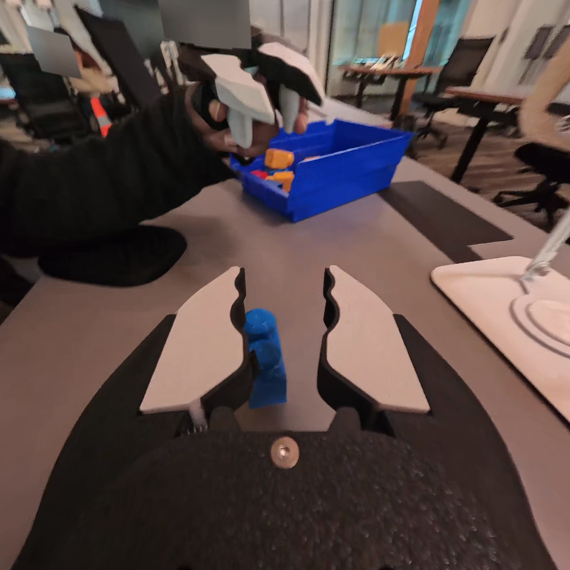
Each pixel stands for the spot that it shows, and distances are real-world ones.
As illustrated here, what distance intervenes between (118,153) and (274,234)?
223 mm

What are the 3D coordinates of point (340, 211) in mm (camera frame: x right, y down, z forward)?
(103, -136, 445)

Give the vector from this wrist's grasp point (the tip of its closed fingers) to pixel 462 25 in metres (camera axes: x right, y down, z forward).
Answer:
(3.024, -4.420, 3.940)

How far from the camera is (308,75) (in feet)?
0.594

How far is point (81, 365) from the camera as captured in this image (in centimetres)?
22.5

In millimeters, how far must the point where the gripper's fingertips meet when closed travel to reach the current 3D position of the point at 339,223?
304

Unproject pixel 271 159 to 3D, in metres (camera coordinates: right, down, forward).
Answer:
(-0.028, -0.261, 0.498)

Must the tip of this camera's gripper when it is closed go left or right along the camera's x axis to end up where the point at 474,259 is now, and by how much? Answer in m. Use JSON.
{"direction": "right", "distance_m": 0.267}

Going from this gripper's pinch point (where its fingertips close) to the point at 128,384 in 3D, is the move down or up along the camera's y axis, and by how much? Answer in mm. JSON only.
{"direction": "down", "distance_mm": 36}

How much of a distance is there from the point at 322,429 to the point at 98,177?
14.57 inches

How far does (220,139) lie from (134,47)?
4.074ft

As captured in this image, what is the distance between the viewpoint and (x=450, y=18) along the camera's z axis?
13.822 feet

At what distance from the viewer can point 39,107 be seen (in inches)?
88.74

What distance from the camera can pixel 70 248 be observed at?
330mm

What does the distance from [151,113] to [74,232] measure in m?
0.179

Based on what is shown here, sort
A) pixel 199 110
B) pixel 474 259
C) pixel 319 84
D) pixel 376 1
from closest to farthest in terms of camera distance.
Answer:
pixel 319 84 < pixel 199 110 < pixel 474 259 < pixel 376 1

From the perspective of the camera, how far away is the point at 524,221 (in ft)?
1.356

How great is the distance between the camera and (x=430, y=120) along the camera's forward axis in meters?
3.272

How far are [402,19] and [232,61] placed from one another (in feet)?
24.756

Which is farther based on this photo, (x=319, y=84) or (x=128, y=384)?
(x=319, y=84)

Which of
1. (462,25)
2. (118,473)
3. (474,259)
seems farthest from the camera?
(462,25)

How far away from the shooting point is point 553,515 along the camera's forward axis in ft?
0.490

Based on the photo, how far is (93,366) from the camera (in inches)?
8.87

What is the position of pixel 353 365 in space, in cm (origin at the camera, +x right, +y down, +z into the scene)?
(2.1, 2.4, 7.3)

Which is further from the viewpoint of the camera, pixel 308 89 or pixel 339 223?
pixel 339 223

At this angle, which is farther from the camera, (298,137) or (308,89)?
(298,137)

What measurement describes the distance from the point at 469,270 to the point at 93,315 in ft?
1.525
